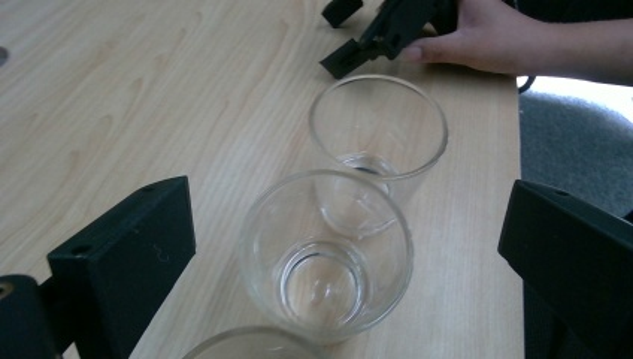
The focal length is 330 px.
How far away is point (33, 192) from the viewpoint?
0.246 m

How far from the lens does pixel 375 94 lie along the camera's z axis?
0.697 feet

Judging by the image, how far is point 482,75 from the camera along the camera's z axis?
0.317 metres

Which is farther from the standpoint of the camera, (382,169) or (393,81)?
(382,169)

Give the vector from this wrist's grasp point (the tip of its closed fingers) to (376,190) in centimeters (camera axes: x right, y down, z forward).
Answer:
(1.8, -0.2, 3.6)

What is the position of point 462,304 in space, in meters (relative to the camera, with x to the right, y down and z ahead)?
(0.092, 0.078, 0.203)

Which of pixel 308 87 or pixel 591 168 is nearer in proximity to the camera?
pixel 308 87

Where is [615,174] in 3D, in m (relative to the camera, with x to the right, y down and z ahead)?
(0.912, -0.017, 0.981)

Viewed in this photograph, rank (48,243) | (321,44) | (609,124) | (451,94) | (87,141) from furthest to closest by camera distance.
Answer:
(609,124)
(321,44)
(451,94)
(87,141)
(48,243)

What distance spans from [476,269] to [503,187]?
74 mm

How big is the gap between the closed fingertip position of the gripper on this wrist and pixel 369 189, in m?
0.041

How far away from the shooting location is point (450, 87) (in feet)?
1.010

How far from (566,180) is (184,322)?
1142 millimetres

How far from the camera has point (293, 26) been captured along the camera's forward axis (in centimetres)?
36.0

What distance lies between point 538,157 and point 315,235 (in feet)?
3.497

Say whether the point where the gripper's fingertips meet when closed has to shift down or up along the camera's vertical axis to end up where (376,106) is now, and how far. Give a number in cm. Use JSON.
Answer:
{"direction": "up", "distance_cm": 5.7}

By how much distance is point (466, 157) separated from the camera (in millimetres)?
265

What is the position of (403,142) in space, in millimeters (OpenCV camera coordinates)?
(63, -27, 235)

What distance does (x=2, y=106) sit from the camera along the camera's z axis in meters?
0.292

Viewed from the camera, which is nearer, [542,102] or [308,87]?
[308,87]

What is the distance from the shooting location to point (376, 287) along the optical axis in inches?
8.02

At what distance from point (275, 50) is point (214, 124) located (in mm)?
113

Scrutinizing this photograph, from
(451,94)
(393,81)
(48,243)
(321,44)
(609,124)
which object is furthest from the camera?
(609,124)

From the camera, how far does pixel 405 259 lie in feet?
0.437

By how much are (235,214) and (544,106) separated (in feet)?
4.162

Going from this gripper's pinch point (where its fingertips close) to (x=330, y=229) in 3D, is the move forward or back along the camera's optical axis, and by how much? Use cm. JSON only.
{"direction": "forward", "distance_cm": 10.5}

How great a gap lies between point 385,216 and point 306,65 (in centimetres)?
21.9
